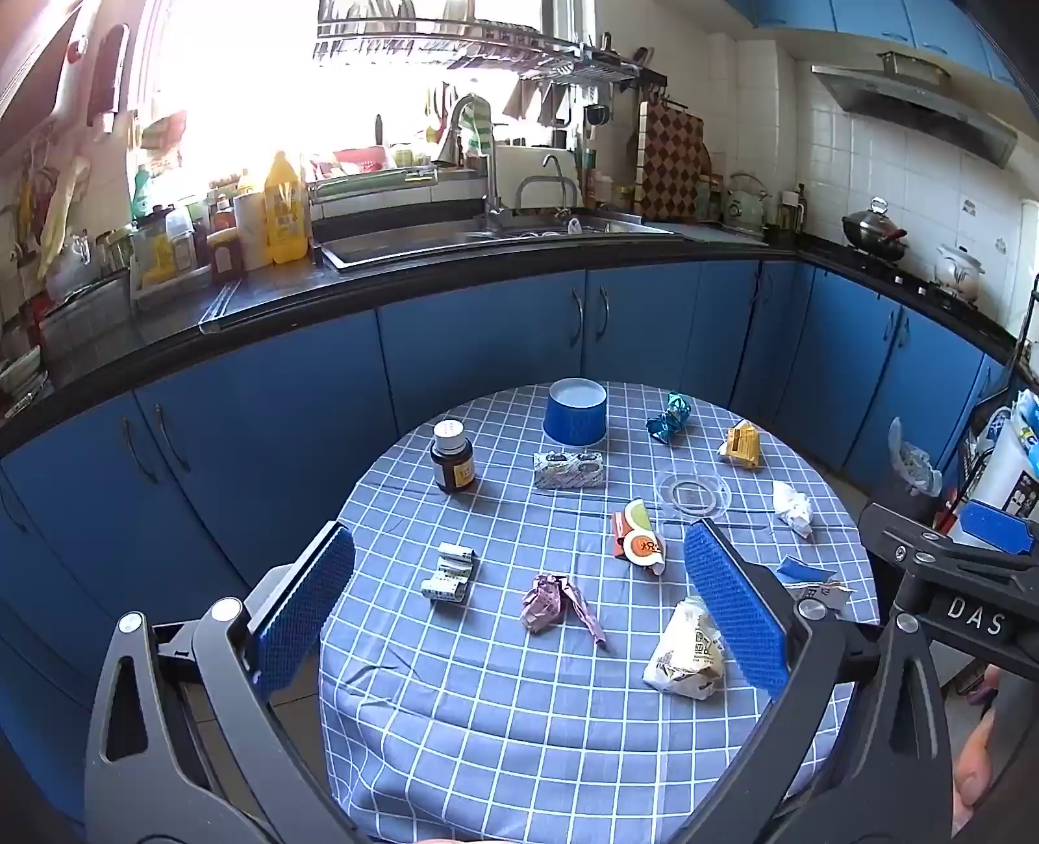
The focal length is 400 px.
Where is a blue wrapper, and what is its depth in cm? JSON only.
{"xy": [669, 423], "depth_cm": 48.1}
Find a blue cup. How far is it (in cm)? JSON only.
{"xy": [575, 414], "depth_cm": 46.5}
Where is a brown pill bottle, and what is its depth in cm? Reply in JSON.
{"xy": [452, 452], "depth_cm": 39.7}
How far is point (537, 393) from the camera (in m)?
0.59
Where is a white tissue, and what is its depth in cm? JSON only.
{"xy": [791, 505], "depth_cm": 35.2}
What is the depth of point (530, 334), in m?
0.68
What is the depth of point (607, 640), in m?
0.28
